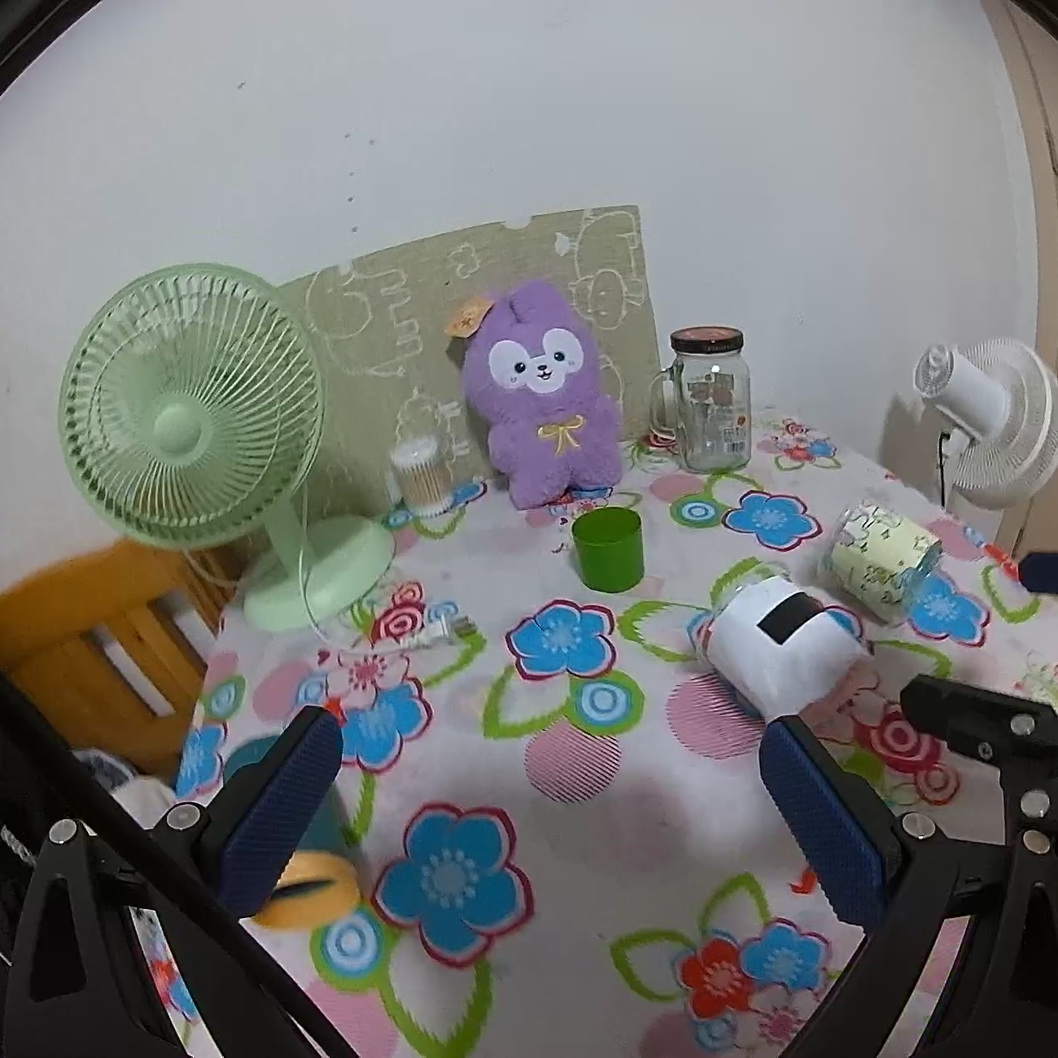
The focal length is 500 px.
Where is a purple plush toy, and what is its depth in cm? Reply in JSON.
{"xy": [532, 358], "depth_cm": 44.1}
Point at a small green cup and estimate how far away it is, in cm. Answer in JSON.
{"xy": [609, 534], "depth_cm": 38.0}
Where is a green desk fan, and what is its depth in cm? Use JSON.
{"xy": [193, 391], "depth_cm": 24.8}
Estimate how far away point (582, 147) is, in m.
0.394
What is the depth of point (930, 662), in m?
0.250
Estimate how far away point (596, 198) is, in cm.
43.2
